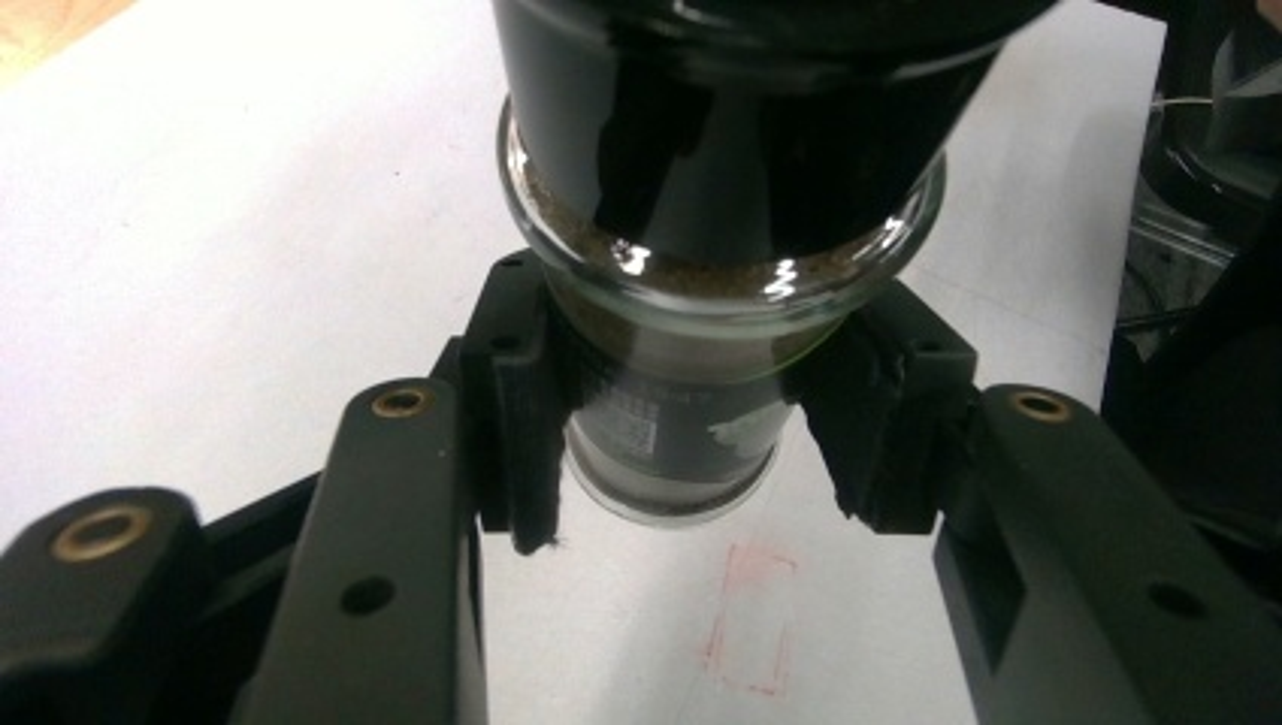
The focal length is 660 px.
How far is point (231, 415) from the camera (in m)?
0.237
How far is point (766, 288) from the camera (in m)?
0.070
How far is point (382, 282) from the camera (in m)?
0.268
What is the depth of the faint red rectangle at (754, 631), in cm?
21.4
